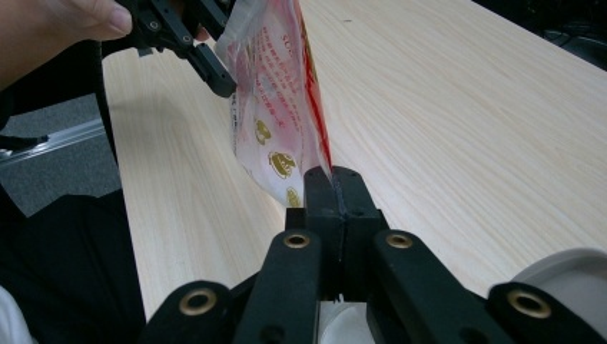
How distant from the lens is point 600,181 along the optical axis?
30.5 cm

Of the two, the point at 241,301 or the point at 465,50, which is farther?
the point at 465,50

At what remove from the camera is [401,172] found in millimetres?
320

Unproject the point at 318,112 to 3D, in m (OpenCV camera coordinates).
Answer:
(0.005, -0.019, 0.099)

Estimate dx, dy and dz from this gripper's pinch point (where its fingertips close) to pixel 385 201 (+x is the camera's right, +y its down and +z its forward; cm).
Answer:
(7.2, 2.0, 18.9)

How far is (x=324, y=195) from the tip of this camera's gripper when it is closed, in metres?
0.020

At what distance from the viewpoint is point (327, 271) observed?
8.3cm

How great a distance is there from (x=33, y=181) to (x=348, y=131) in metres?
1.281

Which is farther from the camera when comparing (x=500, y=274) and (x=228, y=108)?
(x=228, y=108)

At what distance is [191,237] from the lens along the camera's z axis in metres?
0.288

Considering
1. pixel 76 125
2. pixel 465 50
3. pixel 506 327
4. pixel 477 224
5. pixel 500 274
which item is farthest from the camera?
pixel 76 125

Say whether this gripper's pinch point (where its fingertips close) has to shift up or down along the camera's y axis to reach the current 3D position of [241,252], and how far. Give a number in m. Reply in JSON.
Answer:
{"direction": "down", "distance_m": 0.063}

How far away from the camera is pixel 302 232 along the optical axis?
0.248 feet

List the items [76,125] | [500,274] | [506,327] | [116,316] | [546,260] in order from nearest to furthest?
[506,327]
[546,260]
[500,274]
[116,316]
[76,125]

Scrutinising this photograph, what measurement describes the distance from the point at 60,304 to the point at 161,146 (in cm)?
18.6

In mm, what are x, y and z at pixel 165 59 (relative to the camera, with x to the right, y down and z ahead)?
(-204, -169, 461)

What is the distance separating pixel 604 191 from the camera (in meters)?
0.297

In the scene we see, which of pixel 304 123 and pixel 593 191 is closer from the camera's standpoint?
pixel 304 123

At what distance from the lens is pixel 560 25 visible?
1486 millimetres

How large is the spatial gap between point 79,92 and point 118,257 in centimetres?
119.3

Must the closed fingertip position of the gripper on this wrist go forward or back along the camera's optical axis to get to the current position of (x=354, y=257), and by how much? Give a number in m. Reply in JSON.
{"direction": "back", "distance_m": 0.031}

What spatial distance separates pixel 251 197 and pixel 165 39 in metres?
0.156

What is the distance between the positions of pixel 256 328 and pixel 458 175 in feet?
1.035

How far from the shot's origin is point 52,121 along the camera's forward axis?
4.142 feet

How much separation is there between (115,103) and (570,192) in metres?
0.529

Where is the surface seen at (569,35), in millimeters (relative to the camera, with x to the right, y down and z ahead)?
(1257, -648, 1455)

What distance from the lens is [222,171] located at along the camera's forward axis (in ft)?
1.088
